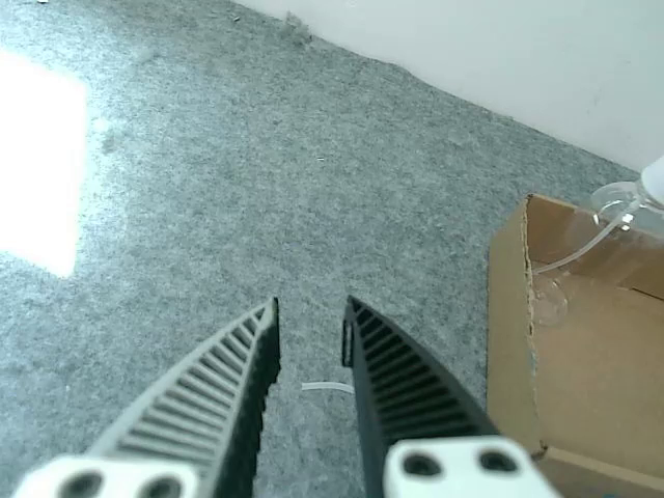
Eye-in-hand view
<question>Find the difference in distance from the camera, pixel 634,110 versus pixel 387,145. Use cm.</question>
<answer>by 6.4 cm</answer>
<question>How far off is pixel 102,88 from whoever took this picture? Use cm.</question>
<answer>Pixel 102,88 sits about 36.3 cm away.</answer>
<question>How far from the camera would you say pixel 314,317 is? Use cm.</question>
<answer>28.9 cm.</answer>
